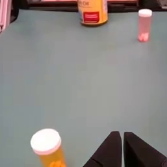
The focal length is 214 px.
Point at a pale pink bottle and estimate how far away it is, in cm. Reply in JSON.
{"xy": [144, 25], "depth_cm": 44.8}
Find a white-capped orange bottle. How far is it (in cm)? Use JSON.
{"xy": [48, 154], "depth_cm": 19.5}
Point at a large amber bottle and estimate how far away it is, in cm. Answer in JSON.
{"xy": [91, 7], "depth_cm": 50.8}
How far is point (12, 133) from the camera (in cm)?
28.2
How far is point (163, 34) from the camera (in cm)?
48.6
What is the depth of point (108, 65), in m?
0.40
